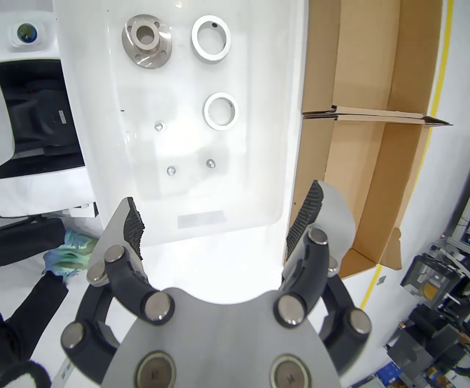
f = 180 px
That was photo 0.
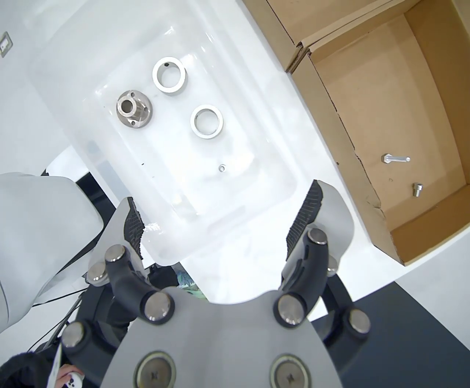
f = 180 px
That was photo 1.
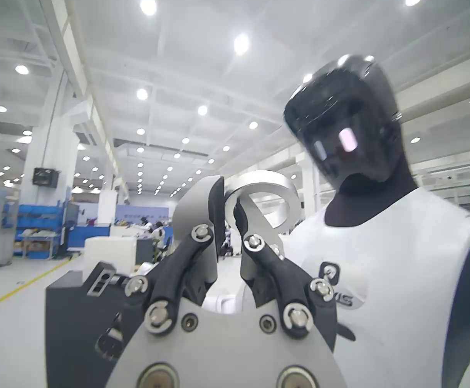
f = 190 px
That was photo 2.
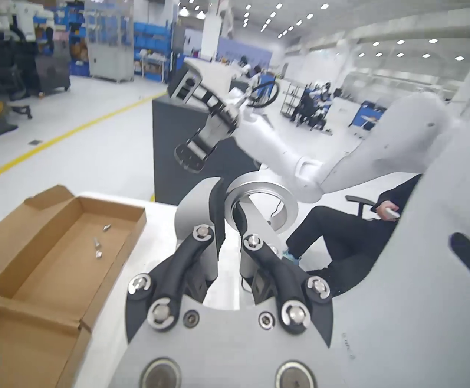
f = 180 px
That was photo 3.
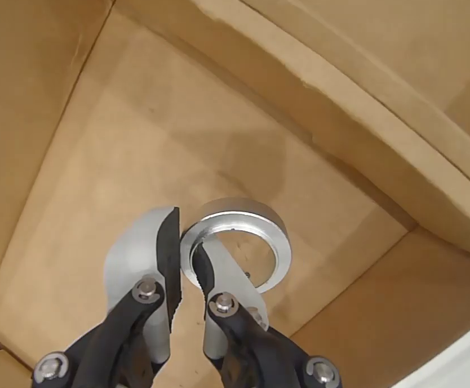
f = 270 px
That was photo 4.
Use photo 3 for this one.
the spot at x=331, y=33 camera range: 575.9 cm
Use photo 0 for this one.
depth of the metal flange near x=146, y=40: 18.9 cm
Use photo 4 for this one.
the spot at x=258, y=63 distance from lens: 10.3 cm
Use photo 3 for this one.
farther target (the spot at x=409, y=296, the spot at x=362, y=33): The spot at x=362, y=33
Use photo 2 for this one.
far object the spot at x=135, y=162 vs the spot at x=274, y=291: The spot at x=135, y=162
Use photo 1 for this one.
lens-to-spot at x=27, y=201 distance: 25.6 cm
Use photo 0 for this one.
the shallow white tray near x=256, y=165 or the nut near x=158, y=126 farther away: The shallow white tray
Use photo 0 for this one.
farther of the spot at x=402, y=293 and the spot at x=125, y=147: The spot at x=402, y=293
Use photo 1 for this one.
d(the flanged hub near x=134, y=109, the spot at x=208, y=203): 18.1 cm
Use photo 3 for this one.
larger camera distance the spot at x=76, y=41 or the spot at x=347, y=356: The spot at x=76, y=41
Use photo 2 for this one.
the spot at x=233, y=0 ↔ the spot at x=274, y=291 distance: 452.1 cm
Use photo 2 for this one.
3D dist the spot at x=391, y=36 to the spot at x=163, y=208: 840.5 cm
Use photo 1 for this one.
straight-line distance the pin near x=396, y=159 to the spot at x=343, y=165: 9.5 cm
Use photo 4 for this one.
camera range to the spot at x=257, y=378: 6.4 cm
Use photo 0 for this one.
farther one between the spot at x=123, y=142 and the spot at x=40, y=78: The spot at x=40, y=78
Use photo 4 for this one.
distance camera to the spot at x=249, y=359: 6.9 cm
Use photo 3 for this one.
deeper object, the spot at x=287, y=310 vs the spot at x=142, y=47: The spot at x=142, y=47
